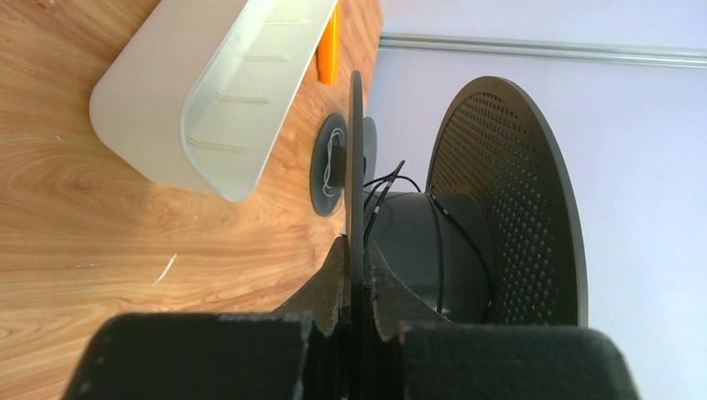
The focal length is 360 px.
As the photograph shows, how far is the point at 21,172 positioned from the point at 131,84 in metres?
0.078

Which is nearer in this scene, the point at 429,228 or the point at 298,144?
the point at 429,228

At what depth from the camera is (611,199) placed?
0.809 meters

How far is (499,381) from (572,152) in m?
0.951

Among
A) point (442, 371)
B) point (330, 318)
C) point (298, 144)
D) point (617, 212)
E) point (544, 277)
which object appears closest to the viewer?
point (442, 371)

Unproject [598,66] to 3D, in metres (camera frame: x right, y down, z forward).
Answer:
(0.564, -0.325, 0.845)

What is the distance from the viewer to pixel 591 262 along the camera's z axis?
2.639 feet

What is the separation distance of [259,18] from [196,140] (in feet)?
0.529

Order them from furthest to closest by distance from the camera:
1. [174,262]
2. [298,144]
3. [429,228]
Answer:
[298,144] > [174,262] > [429,228]

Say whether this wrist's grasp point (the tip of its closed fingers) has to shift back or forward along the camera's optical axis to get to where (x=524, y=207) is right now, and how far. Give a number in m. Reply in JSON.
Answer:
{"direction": "back", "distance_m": 0.018}

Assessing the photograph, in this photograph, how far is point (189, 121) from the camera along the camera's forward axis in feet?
1.042

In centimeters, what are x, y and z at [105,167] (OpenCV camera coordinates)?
(-17.8, -2.5, 25.0)

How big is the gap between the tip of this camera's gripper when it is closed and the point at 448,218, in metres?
0.055

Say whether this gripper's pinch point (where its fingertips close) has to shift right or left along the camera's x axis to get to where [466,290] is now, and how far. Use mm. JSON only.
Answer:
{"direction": "right", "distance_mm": 49}

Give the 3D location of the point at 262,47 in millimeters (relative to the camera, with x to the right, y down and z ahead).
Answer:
(-101, -161, 369)

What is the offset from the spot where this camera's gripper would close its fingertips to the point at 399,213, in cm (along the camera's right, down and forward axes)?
(2.2, -1.2, 3.7)

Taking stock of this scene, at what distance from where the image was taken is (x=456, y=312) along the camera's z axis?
162 millimetres

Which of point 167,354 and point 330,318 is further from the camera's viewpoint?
point 330,318

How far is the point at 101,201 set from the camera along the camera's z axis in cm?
25.1

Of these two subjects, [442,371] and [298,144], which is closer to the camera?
[442,371]

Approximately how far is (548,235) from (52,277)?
284mm

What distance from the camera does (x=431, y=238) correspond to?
0.577 ft

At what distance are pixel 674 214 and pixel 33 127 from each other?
3.438 feet

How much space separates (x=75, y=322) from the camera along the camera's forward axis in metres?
0.248

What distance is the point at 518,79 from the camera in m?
0.884

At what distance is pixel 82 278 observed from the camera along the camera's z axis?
9.73 inches

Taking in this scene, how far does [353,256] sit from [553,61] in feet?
3.180
